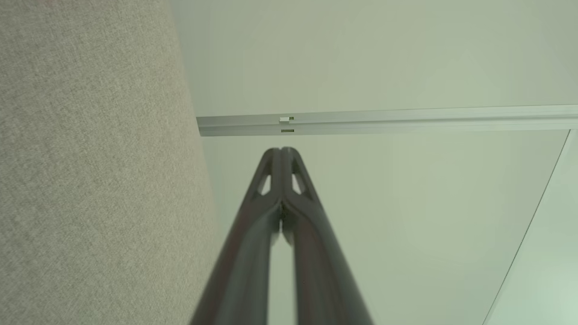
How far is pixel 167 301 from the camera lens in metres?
0.31

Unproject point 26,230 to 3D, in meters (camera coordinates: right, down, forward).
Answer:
(-0.143, 0.038, 0.151)

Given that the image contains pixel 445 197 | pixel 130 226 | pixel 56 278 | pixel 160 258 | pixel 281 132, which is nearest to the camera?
pixel 56 278

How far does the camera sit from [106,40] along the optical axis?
21.1cm

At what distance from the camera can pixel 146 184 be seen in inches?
10.66

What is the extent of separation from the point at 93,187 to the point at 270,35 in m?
0.54

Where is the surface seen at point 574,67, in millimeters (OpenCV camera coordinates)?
(635, -210, 648)

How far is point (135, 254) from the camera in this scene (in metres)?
0.25

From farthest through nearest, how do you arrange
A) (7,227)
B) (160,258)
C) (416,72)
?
(416,72)
(160,258)
(7,227)

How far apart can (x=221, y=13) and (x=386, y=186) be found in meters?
0.63

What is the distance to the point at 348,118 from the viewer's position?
74.6 centimetres

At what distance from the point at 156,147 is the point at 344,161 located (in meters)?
0.61

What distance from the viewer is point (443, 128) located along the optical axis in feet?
2.46

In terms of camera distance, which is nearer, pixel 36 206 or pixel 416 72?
pixel 36 206

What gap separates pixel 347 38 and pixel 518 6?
343 millimetres

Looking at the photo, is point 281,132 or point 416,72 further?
point 281,132

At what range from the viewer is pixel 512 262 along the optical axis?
1.02 m

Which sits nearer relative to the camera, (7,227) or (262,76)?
(7,227)

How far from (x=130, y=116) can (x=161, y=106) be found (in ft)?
0.20

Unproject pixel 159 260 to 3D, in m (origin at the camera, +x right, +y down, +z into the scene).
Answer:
(-0.130, 0.099, 0.296)

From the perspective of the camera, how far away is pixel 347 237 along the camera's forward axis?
0.97 metres

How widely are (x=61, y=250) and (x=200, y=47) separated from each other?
1.890 feet

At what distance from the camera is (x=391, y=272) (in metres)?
1.06
